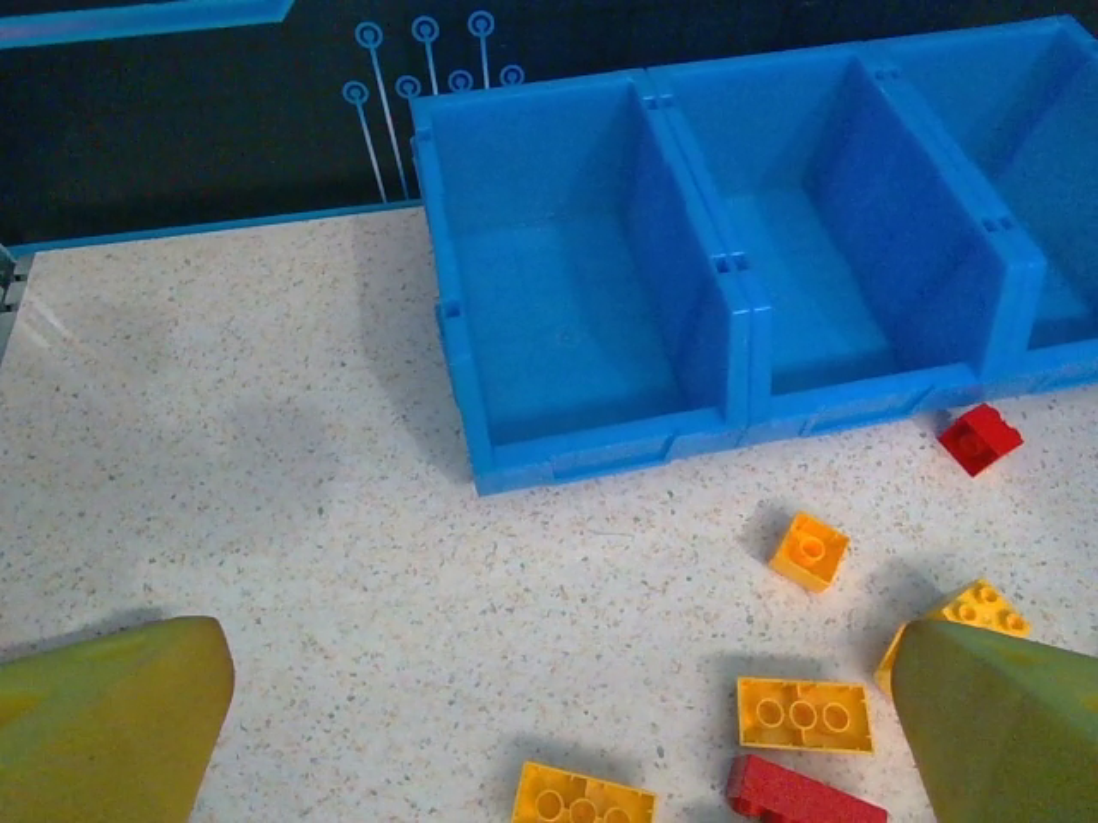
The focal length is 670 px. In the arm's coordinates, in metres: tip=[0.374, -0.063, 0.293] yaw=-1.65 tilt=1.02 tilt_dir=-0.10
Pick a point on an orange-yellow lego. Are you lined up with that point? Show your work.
Orange-yellow lego: pixel (810, 552)
Going straight down, the gripper lands at: (546, 768)
Gap right in the picture ~ 0.147 m
Gap up in the picture ~ 0.108 m
Picture right, in the arm's axes = (cos(yaw), sin(yaw)) = (cos(-1.65), sin(-1.65)) = (-0.079, -0.997)
Picture up, in the arm's axes = (-sin(yaw), cos(yaw)) = (0.997, -0.079)
Move = gap right * picture right + gap up * picture up = 0.147 * (-0.079, -0.997) + 0.108 * (0.997, -0.079) = (0.096, -0.155) m
New position = tip + move = (0.374, -0.063) + (0.096, -0.155) = (0.470, -0.218) m
Length of the move = sqrt(0.096**2 + (-0.155)**2) = 0.182 m
Lined up (within 0.02 m)? 0.182 >= 0.02, so no
